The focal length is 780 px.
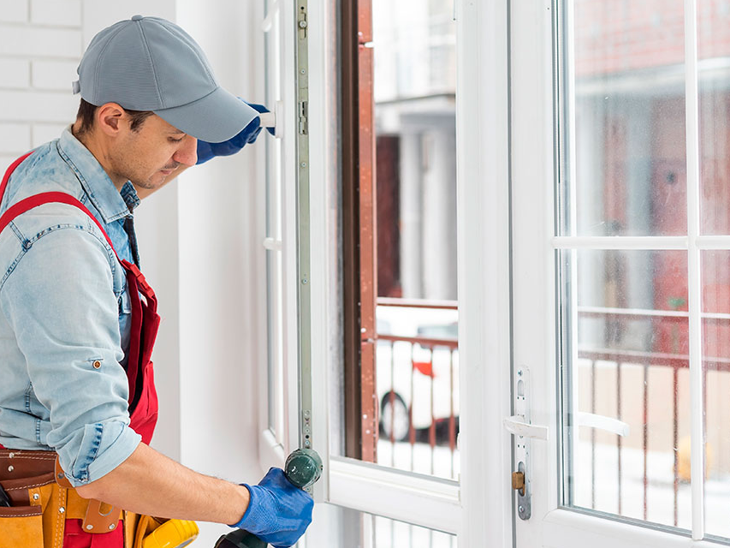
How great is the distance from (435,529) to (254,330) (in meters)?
0.76

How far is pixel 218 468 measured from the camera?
2.02 meters

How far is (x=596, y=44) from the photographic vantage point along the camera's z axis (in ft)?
4.51

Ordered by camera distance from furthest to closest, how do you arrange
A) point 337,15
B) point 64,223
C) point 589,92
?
point 337,15
point 589,92
point 64,223

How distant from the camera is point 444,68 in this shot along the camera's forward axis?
7001 mm

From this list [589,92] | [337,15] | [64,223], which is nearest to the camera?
[64,223]

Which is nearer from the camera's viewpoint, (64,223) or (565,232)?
(64,223)

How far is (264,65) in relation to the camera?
207 centimetres

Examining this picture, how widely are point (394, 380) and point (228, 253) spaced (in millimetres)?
3084

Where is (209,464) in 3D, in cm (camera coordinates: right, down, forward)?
(-41, 50, 201)

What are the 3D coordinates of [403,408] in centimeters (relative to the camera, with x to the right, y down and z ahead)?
(25, 88, 515)

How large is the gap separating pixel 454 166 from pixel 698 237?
6275mm

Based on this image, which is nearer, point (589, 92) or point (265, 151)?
point (589, 92)

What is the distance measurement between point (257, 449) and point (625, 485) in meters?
1.06

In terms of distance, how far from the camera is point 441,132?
7.45m

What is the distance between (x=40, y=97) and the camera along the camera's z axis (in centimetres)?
225

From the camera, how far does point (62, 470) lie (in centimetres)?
121

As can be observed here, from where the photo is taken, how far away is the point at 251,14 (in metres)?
2.06

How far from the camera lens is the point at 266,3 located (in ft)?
6.69

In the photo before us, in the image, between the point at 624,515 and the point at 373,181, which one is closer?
the point at 624,515

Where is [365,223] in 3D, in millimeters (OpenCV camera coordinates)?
(-1, -132, 2050)

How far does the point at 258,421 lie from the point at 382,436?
127 inches

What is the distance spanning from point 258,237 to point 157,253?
27 centimetres
